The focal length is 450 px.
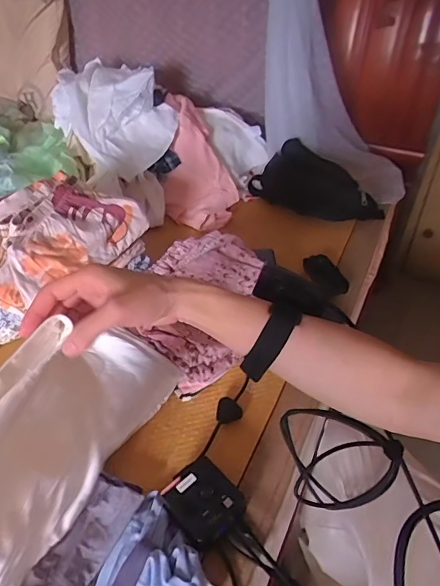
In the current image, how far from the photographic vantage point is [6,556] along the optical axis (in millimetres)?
369

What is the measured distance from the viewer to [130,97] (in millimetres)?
1025

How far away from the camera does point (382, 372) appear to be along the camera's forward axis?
35.9 cm

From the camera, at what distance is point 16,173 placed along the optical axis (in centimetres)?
106.2

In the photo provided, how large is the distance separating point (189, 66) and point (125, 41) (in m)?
0.211

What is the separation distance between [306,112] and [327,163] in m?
0.181

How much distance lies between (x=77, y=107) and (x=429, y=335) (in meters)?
1.331

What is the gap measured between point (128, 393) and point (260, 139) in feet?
2.399

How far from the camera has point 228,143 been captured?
1108 millimetres

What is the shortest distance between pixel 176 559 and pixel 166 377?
0.245 metres

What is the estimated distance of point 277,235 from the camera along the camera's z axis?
988 millimetres

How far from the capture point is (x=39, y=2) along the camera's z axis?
123.6 centimetres

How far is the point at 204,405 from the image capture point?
686 millimetres

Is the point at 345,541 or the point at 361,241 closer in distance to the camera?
the point at 345,541

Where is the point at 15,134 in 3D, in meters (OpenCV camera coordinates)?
(-0.579, -0.450, 1.275)

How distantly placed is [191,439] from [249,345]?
0.316 metres

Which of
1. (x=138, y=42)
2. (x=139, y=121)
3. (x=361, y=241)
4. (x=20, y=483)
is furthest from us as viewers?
(x=138, y=42)

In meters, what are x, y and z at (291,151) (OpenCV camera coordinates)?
(0.160, -0.316, 1.007)

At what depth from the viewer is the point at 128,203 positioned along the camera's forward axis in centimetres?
77.9

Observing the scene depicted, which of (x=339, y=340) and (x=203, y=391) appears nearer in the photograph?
(x=339, y=340)

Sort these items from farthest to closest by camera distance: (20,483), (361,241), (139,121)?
(139,121), (361,241), (20,483)

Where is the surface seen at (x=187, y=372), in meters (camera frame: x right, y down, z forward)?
(-0.047, 0.117, 0.658)

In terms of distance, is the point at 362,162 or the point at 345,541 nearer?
the point at 345,541
